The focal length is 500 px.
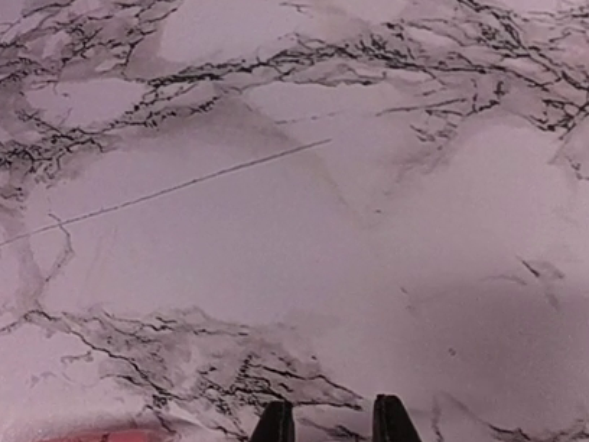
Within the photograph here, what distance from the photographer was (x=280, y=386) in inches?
5.90

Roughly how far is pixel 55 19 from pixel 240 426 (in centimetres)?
22.0

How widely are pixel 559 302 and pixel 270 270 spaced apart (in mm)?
91

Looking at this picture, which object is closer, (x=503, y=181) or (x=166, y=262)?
(x=503, y=181)

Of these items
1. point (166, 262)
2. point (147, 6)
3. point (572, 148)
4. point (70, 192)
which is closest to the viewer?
point (572, 148)

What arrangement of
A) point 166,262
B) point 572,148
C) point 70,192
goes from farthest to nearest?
point 70,192
point 166,262
point 572,148

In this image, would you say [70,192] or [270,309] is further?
[70,192]

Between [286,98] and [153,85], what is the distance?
6.0 centimetres

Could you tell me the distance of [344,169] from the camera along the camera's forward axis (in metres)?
0.164

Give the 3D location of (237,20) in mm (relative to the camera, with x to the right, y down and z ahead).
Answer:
(-25, -83, 195)

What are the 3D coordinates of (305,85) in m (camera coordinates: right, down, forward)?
(0.004, -0.049, 0.177)

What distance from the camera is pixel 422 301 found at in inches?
5.74

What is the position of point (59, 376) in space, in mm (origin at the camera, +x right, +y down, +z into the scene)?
(-90, 61, 171)

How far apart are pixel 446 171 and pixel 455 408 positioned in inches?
2.92

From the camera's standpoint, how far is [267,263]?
0.162 m

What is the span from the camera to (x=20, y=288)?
18.7cm

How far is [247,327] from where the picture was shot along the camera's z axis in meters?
0.158

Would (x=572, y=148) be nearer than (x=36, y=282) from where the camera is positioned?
Yes

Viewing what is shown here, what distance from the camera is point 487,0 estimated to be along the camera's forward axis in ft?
0.550

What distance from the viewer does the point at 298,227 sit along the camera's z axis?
0.535ft

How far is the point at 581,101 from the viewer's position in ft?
0.485

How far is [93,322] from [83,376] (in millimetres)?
21

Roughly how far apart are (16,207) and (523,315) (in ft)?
0.673
